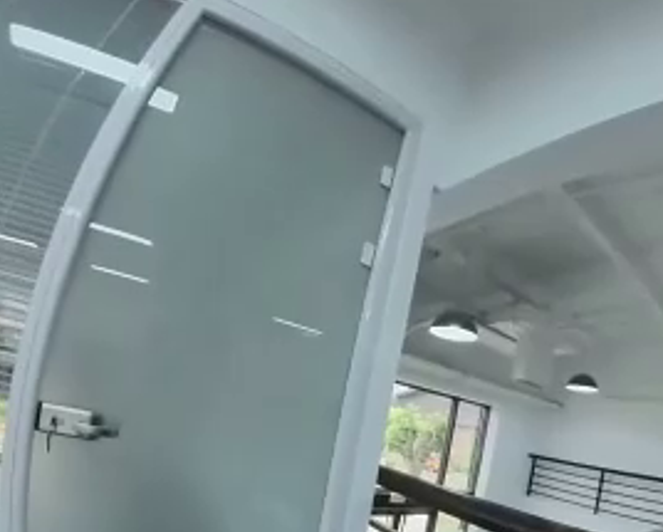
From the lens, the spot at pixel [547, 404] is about 18.1 feet away.
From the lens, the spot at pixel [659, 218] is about 9.0 feet away.
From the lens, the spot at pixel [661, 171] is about 7.7 feet away.
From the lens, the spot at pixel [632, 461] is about 12.8 feet away.
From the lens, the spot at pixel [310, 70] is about 4.4 feet away.
